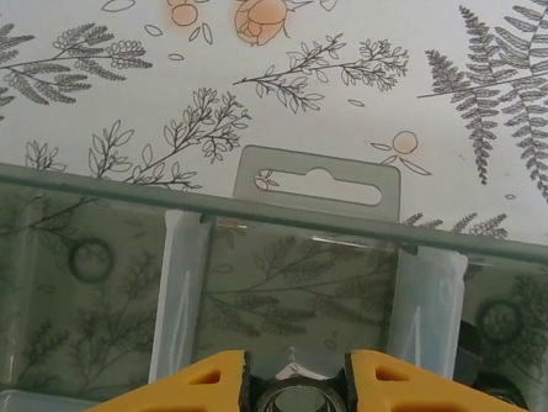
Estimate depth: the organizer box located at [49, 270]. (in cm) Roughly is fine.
I'd estimate 17 centimetres.
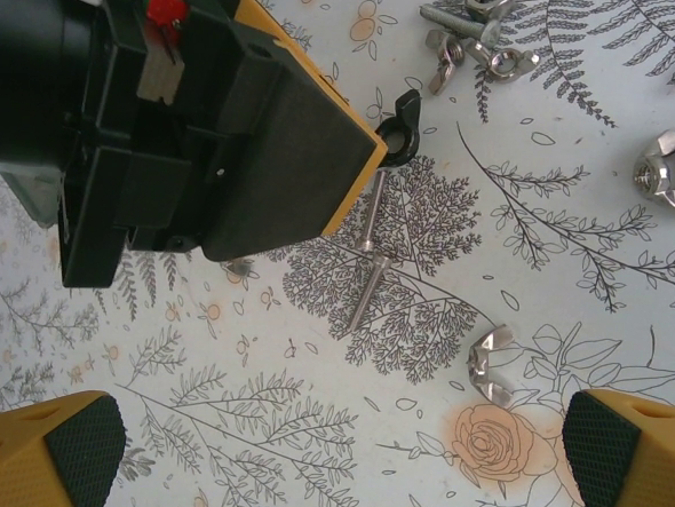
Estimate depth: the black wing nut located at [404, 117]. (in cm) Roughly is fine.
I'd estimate 17 centimetres.
